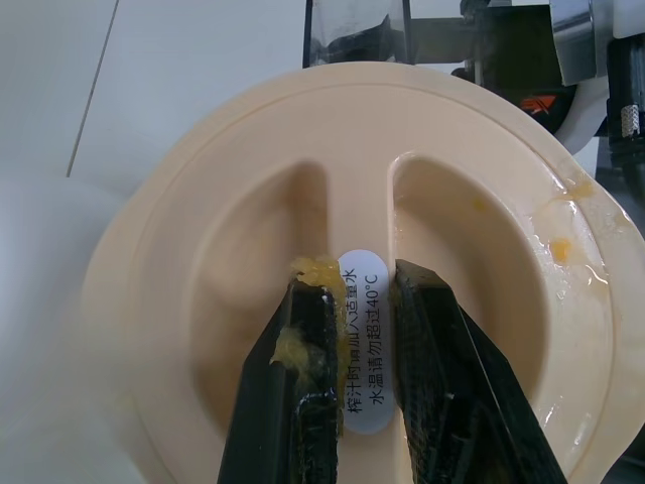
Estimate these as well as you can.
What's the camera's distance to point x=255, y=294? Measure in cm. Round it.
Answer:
~11 cm
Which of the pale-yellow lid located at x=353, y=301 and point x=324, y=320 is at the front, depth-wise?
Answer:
point x=324, y=320
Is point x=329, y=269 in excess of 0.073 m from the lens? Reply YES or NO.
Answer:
YES
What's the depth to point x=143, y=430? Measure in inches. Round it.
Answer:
~4 in
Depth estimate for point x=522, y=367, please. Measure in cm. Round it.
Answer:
~10 cm
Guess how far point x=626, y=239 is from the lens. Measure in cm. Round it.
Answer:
~10 cm
